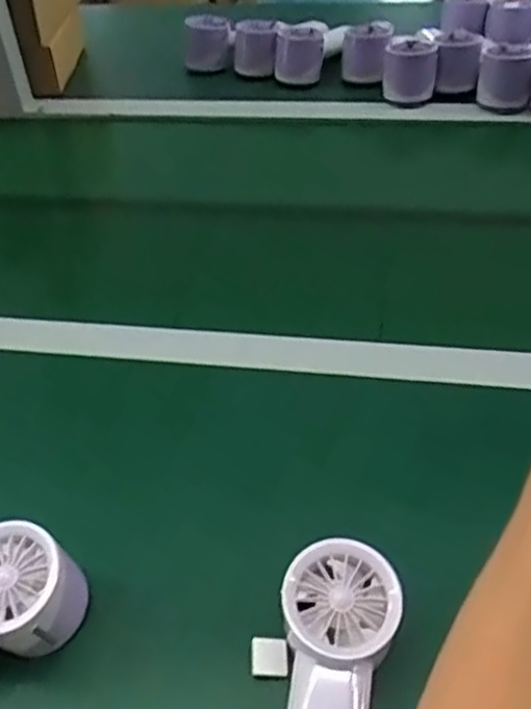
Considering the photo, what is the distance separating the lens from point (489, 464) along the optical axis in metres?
0.560

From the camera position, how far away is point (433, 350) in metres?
0.585

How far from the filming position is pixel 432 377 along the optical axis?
567mm

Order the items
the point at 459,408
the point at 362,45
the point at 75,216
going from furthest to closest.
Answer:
the point at 362,45
the point at 75,216
the point at 459,408

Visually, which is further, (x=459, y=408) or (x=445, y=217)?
(x=445, y=217)

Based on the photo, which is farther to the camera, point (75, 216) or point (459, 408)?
point (75, 216)

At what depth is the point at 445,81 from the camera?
2.907 ft

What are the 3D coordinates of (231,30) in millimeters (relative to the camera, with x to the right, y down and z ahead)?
(-45, -426, 904)

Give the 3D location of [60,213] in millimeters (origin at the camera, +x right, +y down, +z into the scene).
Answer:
(-241, -165, 803)

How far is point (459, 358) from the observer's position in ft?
1.880

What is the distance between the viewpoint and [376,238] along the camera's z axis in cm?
67.8

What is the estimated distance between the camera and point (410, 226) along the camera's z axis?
68.7cm

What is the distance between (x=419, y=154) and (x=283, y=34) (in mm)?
233

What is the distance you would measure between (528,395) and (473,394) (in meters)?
0.042

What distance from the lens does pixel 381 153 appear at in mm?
900

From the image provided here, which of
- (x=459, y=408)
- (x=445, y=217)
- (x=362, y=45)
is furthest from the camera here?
(x=362, y=45)

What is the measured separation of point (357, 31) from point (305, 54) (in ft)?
0.247

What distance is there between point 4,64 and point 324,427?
2.113 ft

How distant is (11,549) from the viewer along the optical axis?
404 millimetres

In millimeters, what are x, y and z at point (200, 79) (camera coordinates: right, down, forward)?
(-89, -377, 941)

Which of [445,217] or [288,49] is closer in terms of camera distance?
[445,217]

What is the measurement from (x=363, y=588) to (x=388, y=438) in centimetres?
20.9

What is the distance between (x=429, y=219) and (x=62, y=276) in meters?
0.448
